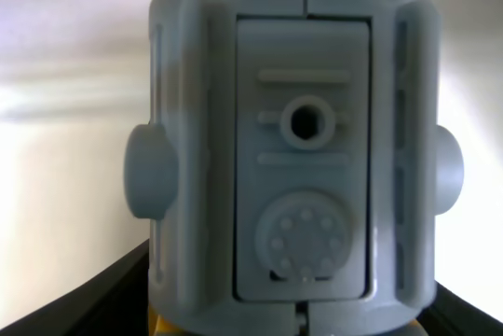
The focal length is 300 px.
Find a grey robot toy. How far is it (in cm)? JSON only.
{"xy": [295, 160], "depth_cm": 5.7}
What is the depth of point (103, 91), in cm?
14.2
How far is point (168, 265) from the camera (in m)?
0.061
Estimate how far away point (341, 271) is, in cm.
5.7
